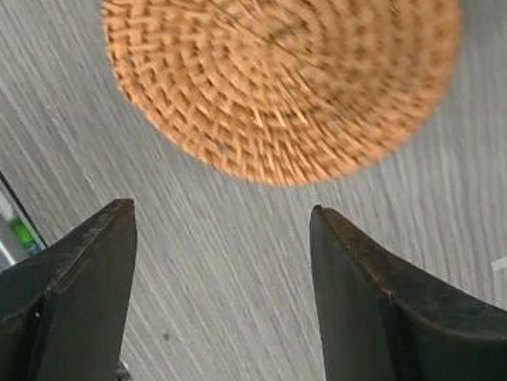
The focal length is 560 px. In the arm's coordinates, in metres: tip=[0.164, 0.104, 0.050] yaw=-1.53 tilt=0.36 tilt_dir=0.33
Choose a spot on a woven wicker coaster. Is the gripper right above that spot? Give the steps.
Woven wicker coaster: at (280, 3)
Going straight down, the gripper lands at: (233, 152)
Gap right in the image ≈ 0.012 m
Gap up in the image ≈ 0.049 m
Image right, in the arm's axes = (cos(yaw), sin(yaw)) = (cos(-1.53), sin(-1.53)) = (0.041, -0.999)
Image up, in the arm's axes = (-sin(yaw), cos(yaw)) = (0.999, 0.041)
Move = gap right × image right + gap up × image up = 0.012 × (0.041, -0.999) + 0.049 × (0.999, 0.041) = (0.049, -0.010) m
Target = tip + move = (0.164, 0.104) + (0.049, -0.010) = (0.213, 0.094) m
Length of the move = √(0.049² + (-0.010)²) = 0.050 m
Lined up (within 0.02 m)? 0.050 ≥ 0.02, so no
